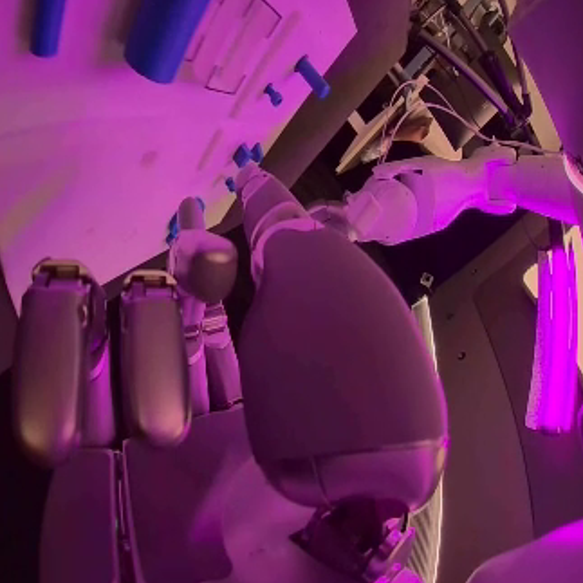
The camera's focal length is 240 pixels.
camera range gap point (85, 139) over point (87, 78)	3 centimeters.
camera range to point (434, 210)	40 centimeters.
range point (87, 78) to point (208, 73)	8 centimeters.
